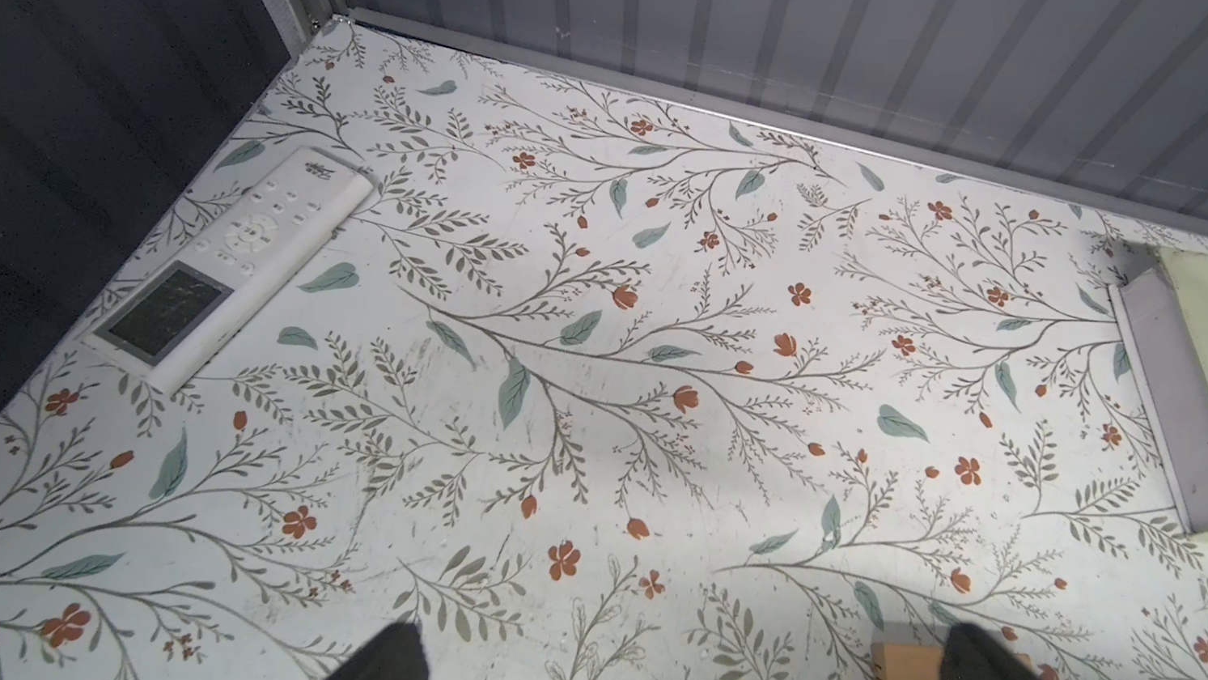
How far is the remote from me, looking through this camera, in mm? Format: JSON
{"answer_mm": 302}
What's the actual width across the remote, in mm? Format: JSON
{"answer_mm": 55}
